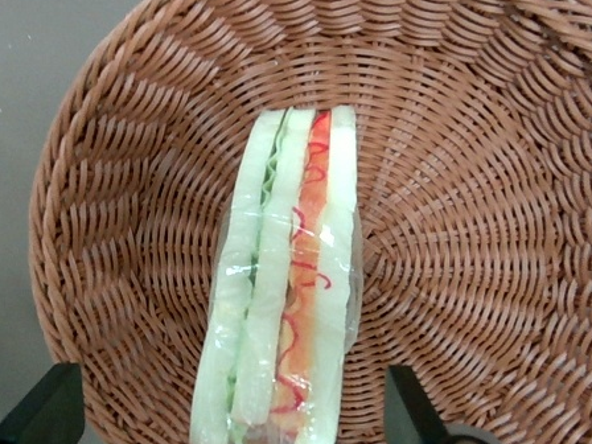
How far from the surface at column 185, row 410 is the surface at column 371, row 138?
17.6cm.
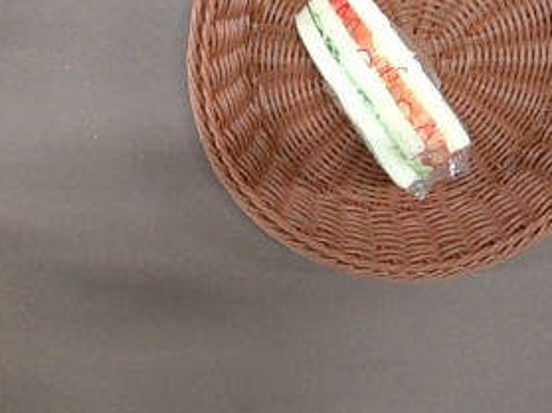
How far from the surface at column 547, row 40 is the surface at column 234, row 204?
24.6cm.
